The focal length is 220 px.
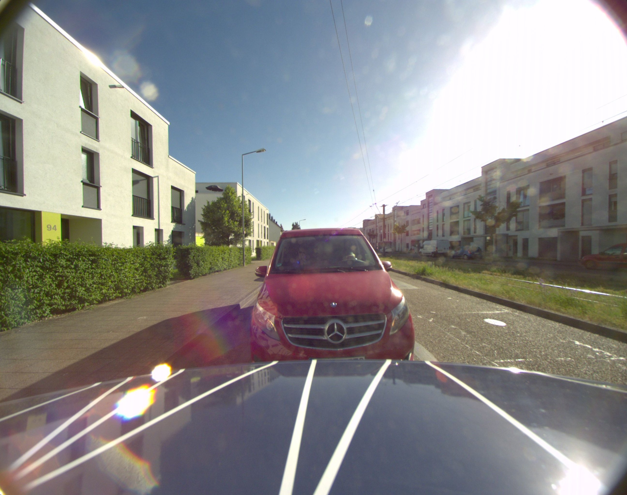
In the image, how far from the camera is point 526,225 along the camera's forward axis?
26241mm

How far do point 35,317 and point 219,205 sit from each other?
535 inches

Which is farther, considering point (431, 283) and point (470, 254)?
point (470, 254)

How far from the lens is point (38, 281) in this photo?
420 centimetres

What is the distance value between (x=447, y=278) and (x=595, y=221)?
22922mm

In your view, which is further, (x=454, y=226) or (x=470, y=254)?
(x=454, y=226)

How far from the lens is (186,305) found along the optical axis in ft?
19.8

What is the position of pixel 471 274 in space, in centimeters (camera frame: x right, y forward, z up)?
(866, 1219, -134)

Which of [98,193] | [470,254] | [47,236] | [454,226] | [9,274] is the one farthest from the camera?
[454,226]

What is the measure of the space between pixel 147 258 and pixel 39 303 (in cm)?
283

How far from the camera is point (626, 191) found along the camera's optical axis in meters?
17.8

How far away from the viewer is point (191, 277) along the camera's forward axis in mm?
9724

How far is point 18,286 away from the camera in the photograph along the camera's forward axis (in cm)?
384

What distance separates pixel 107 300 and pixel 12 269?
215cm

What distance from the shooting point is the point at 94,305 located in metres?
5.29

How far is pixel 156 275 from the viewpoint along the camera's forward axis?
290 inches

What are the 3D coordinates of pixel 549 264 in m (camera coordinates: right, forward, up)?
(19.74, 18.52, -1.18)

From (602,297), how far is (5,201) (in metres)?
18.3

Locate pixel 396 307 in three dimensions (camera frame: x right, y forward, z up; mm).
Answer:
(897, 2409, -629)

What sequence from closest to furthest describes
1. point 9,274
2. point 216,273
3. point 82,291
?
point 9,274, point 82,291, point 216,273

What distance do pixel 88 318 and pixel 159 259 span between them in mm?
2802

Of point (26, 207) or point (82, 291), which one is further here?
point (26, 207)

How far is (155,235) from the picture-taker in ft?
41.5
